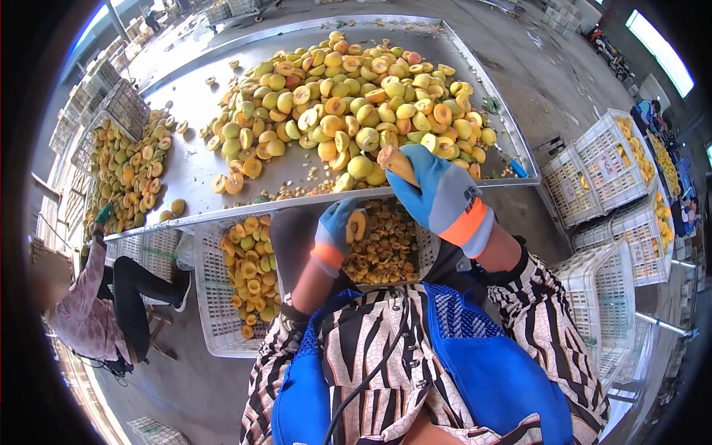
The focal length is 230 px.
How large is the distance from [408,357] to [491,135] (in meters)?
0.70

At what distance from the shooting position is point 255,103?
23.03 inches

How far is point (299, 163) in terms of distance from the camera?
0.62m

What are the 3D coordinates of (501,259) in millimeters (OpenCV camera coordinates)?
(165, 45, 260)

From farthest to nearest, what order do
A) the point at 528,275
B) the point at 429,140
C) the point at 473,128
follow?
the point at 473,128, the point at 429,140, the point at 528,275

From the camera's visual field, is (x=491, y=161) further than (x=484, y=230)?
Yes

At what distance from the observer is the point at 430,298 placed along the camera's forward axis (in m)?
0.33

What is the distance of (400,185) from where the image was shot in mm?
258

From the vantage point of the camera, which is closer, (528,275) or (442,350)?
(442,350)

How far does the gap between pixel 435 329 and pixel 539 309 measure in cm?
16.4

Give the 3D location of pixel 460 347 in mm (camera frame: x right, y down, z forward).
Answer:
(103, 147, 229)

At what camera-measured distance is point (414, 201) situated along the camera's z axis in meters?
0.25

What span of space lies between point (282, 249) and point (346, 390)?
383 millimetres

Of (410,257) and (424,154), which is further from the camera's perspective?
(410,257)

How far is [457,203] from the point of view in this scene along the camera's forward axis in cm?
23.1

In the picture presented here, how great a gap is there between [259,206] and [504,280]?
549 millimetres

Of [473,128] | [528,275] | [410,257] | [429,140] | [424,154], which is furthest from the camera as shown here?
[410,257]

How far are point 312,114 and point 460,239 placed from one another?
509 millimetres

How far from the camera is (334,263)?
1.299ft

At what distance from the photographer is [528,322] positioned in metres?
0.25

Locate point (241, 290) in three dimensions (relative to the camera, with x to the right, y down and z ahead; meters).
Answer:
(-0.545, 0.271, 0.791)

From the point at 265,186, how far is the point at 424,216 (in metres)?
0.52

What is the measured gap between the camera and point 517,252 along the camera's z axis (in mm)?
260
